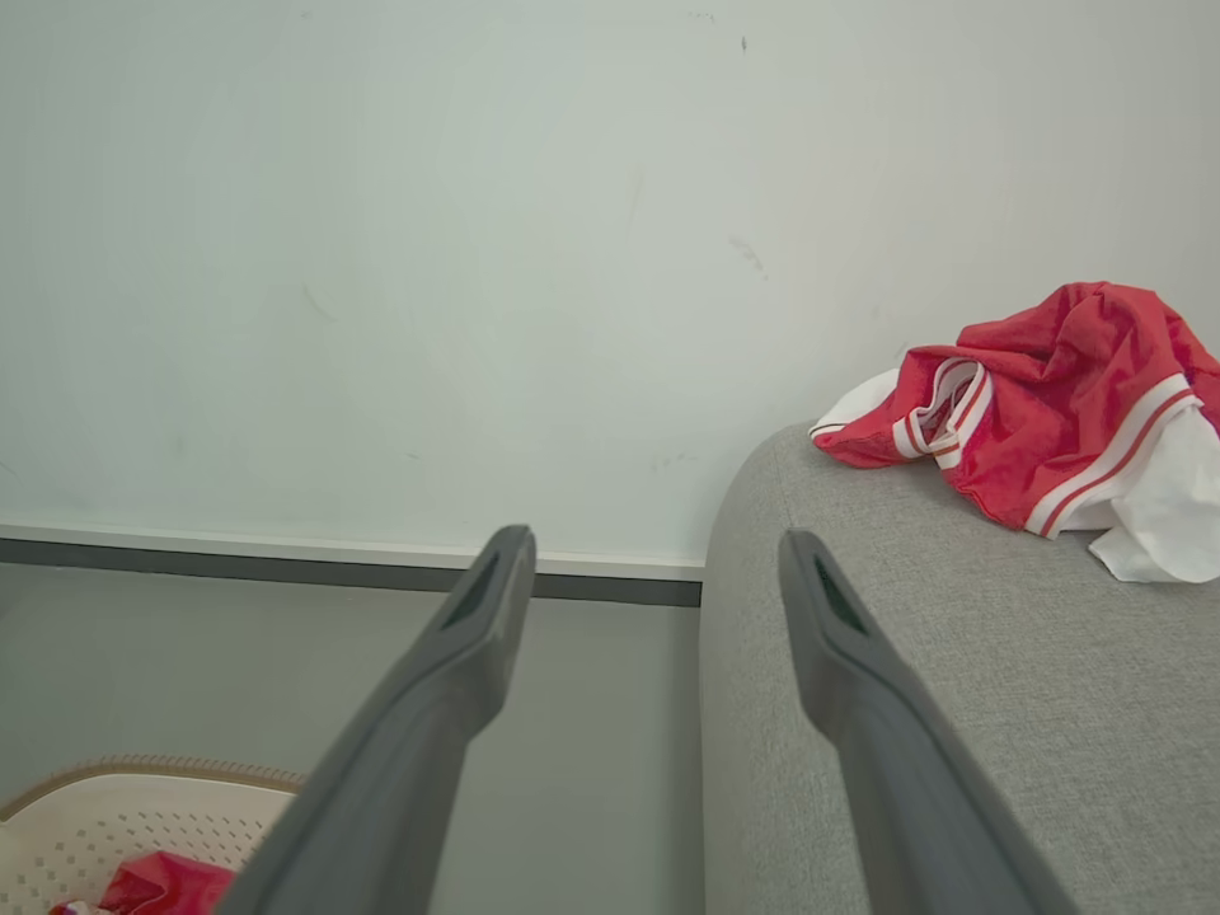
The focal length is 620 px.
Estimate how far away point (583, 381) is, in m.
0.644
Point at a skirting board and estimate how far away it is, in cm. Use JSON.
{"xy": [578, 576], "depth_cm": 77.4}
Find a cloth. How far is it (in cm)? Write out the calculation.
Pixel: (1041, 404)
Endpoints: (1011, 526), (1113, 284)
Size in the image = √((1113 - 1011)² + (526 - 284)²) = 263 px
Actual size ≈ 13.3 cm
Distance from the camera = focal length · actual size / size in the image = 620 · 13.3 / 263 = 31.4 cm
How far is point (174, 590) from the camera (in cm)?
78.2
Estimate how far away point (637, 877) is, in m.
0.517
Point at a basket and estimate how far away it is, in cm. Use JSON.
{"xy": [121, 808], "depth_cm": 42.4}
